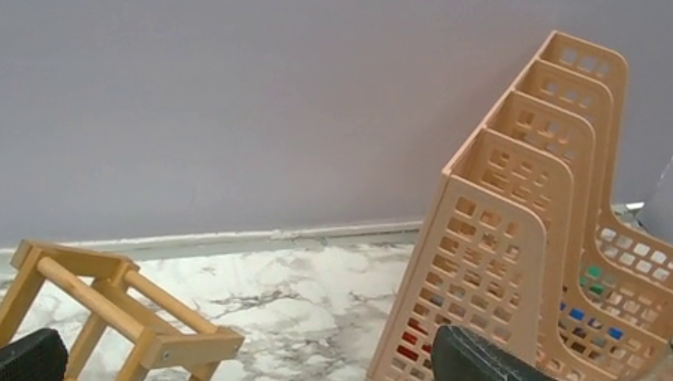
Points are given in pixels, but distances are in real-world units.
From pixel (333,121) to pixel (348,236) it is seventeen centimetres.
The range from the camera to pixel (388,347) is sixty-two centimetres.
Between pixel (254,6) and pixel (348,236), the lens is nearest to pixel (254,6).
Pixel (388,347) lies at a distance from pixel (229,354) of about twenty centimetres.
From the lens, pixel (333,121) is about seventy-four centimetres away.
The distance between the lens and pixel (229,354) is forty-seven centimetres.
